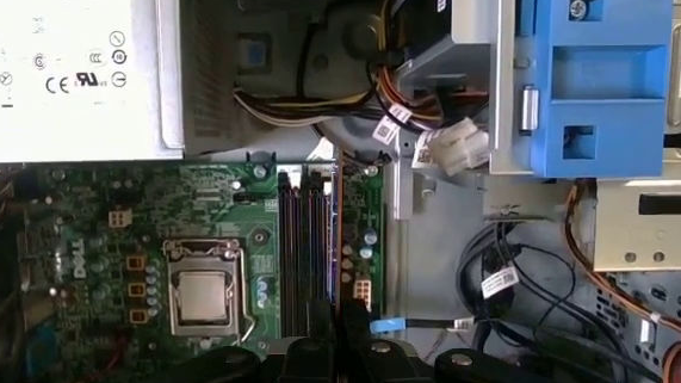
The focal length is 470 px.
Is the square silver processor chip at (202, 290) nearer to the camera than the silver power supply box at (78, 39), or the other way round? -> the silver power supply box
